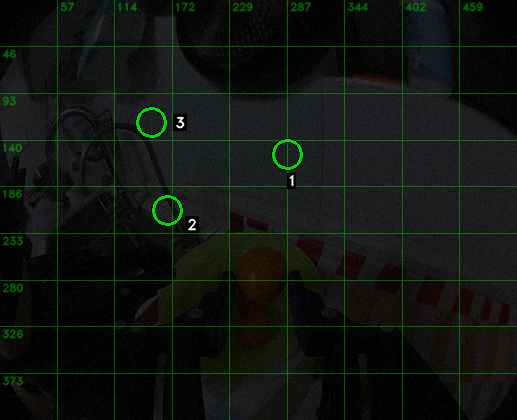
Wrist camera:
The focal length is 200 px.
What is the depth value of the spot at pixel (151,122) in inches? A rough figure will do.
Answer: 14
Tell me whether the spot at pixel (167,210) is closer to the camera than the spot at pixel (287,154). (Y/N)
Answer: N
